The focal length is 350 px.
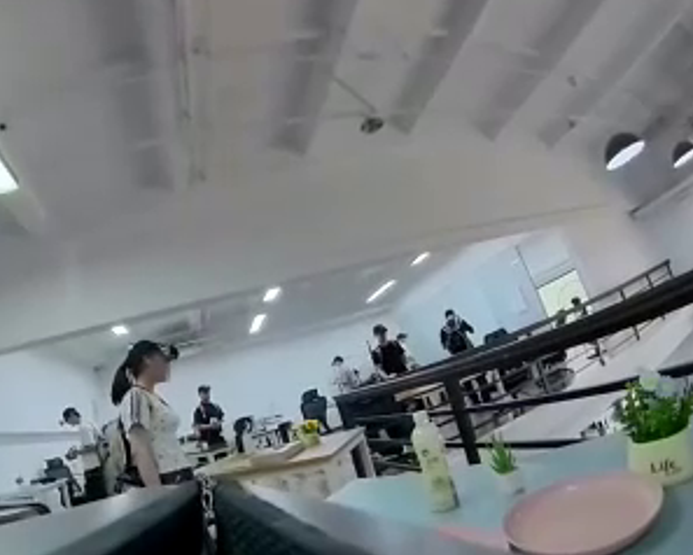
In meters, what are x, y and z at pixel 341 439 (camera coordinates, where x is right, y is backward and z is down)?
(0.013, -2.176, 1.030)

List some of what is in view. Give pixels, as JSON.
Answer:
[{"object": "pink plate", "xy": [586, 516]}]

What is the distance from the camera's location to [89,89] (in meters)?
1.891

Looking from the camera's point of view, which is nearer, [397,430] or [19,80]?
[19,80]

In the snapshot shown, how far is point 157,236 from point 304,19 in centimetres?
225.9

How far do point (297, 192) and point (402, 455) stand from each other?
2866 mm

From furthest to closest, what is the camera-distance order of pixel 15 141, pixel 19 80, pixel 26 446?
pixel 26 446 → pixel 15 141 → pixel 19 80

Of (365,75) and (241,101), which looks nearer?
(241,101)

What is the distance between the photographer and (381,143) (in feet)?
14.343

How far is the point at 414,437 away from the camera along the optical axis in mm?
762

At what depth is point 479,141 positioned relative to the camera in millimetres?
5197

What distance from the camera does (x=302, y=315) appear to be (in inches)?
228.41

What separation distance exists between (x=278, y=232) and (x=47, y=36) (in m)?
2.502

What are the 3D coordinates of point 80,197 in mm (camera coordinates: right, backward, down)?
(-2400, -2613, -834)

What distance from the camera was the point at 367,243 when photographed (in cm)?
374.0

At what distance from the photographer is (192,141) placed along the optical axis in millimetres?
2741

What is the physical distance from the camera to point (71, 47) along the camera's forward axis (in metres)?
1.571

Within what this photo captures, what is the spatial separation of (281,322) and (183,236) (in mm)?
2922
